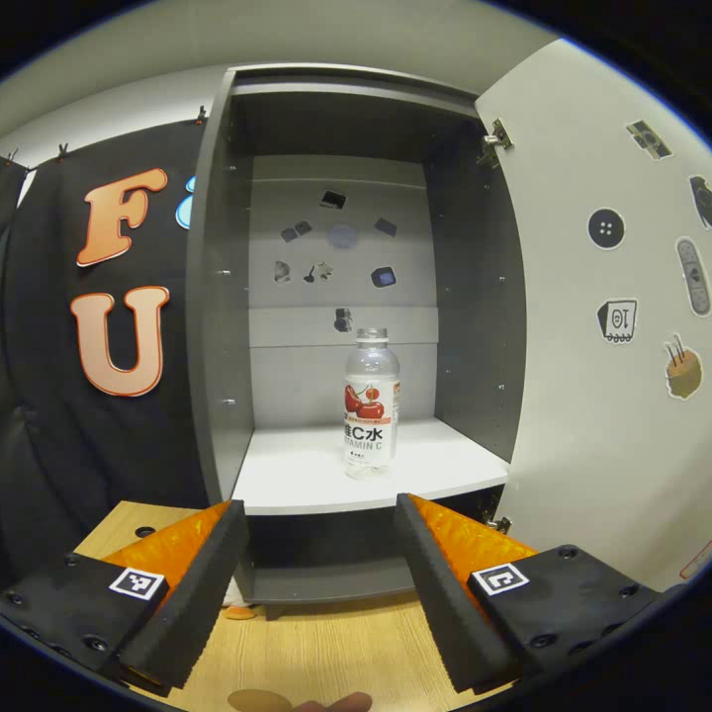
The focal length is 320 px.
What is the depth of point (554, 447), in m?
0.253
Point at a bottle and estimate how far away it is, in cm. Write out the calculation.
Location: (372, 369)
Edges: (344, 403), (398, 403)
Size in pixels = 398 - 344 = 54 px
Real size: about 6.2 cm
Distance from the camera = focal length * real size / size in pixels = 320 * 6.2 / 54 = 36.7 cm
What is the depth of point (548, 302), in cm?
26.8
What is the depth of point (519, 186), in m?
0.269
